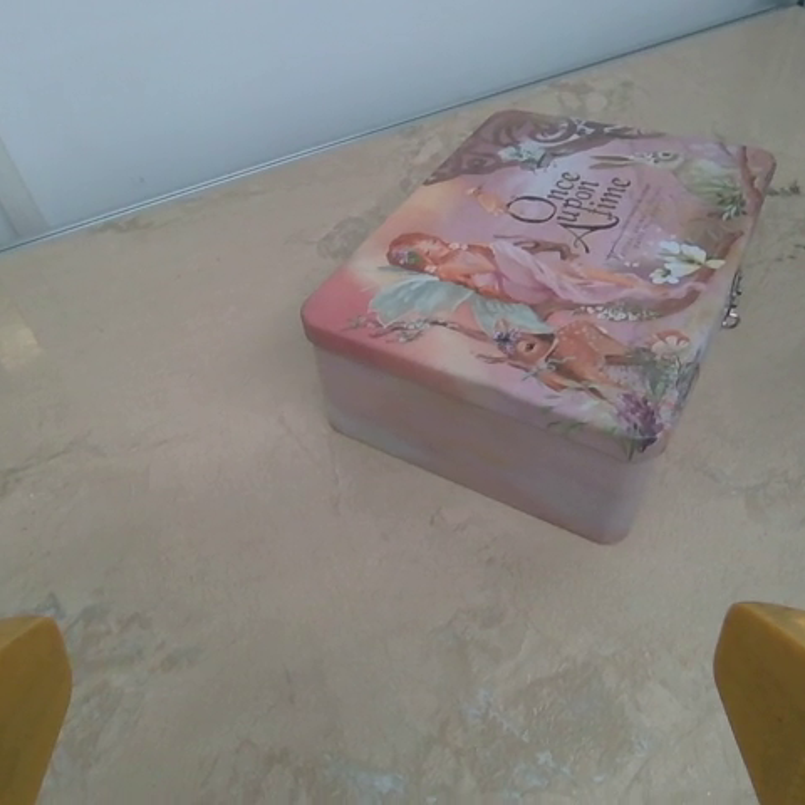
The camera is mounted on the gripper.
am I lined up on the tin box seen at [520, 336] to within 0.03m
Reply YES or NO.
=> NO
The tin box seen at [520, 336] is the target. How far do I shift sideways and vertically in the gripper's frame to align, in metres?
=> 0.058m right; 0.031m down
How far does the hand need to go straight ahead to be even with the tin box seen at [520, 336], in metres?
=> about 0.209m
